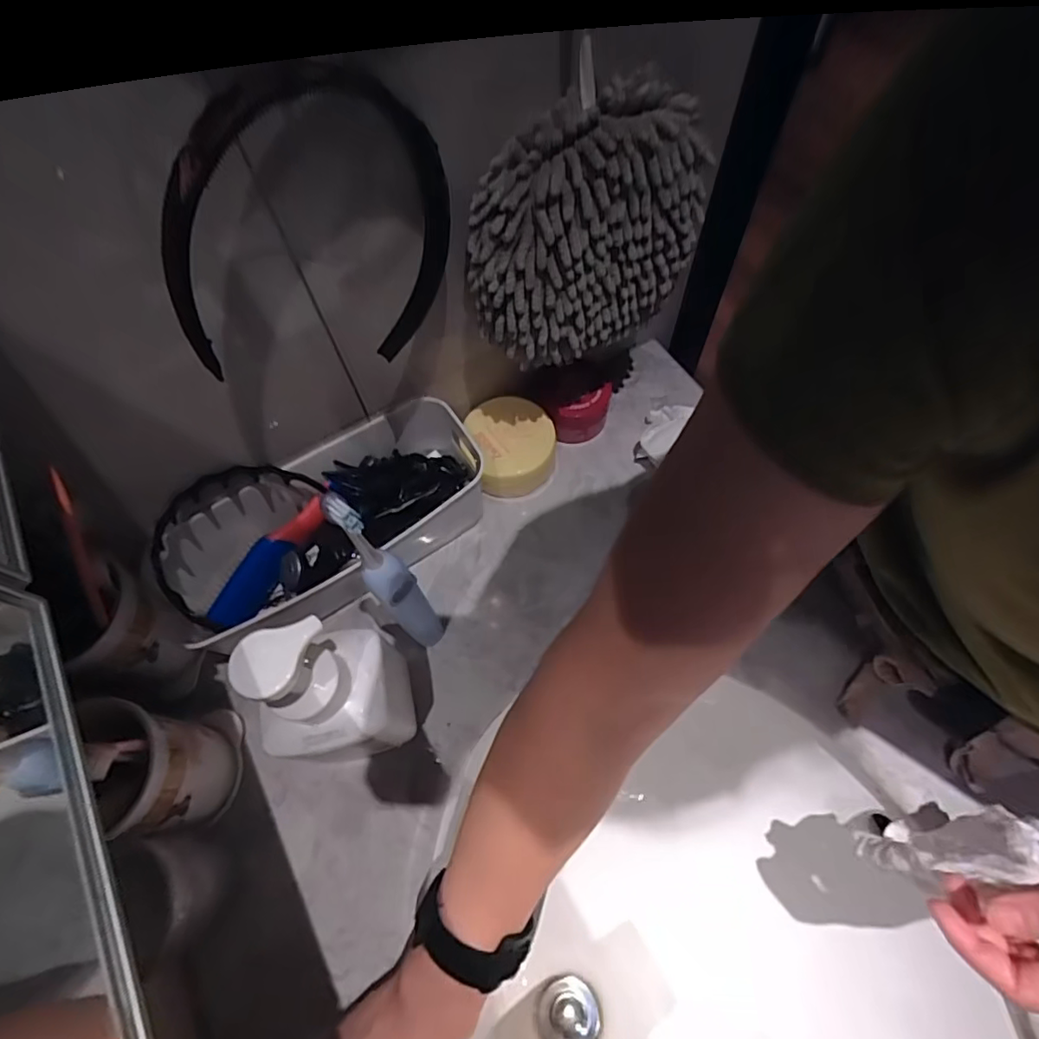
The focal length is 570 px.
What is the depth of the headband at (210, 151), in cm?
31.8
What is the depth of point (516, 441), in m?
0.506
